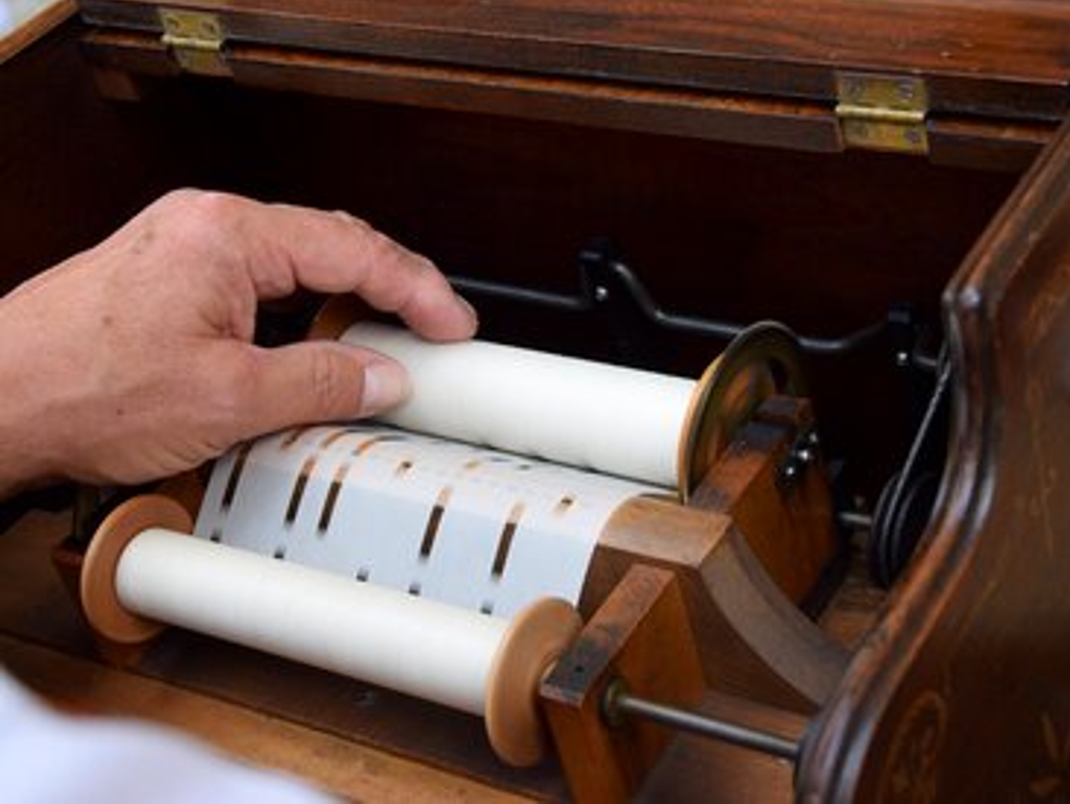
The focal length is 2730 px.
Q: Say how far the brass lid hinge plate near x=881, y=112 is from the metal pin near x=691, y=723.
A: 0.242 m
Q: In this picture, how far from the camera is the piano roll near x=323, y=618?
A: 0.972 m
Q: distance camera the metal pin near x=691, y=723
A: 0.892 m
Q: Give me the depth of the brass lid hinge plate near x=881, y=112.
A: 0.992 m
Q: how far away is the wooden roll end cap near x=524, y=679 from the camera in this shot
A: 0.926 m
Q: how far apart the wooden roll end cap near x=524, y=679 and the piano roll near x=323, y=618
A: 0.089 m
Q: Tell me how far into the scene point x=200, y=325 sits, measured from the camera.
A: 1.032 m
